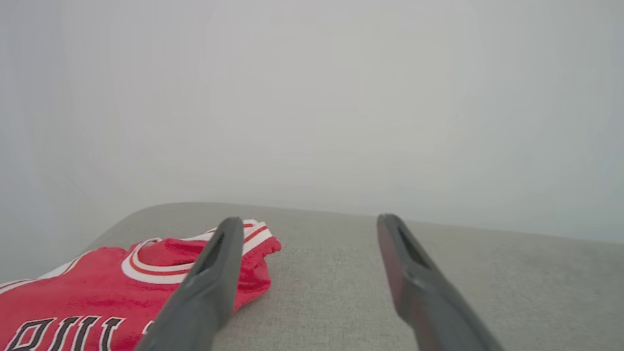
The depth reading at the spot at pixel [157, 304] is 0.26 meters.
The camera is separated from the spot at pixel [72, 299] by 0.26 meters.
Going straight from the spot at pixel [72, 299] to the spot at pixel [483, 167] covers 0.65 meters.
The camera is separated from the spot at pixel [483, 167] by 0.64 meters.
